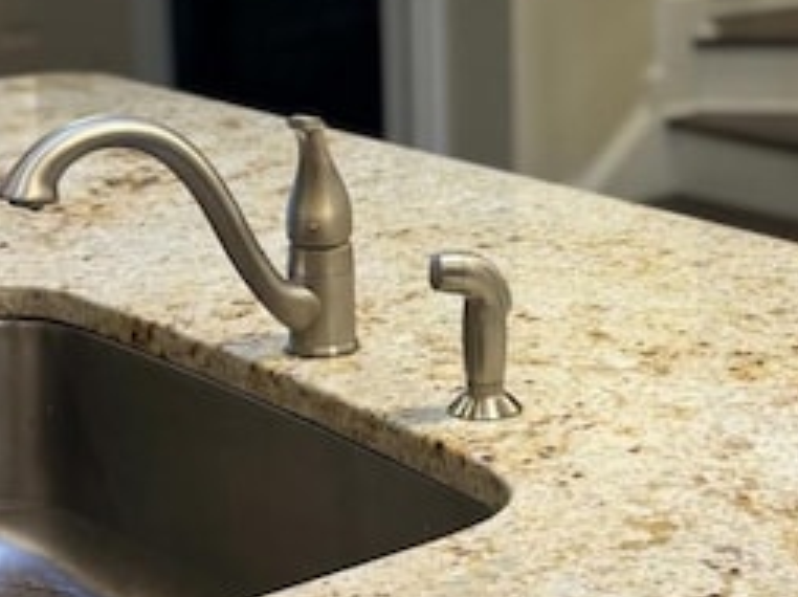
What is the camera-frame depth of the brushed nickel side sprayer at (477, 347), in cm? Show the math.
Edge pixels: (464, 252), (492, 422)
True span across the view ~ 12.0 cm
Apparent span = sqrt((492 - 464)**2 + (422 - 252)**2) = 172 px
Focal length ~ 2020 px
Distance from the camera = focal length * true span / apparent span = 2020 * 12.0 / 172 = 140.9 cm
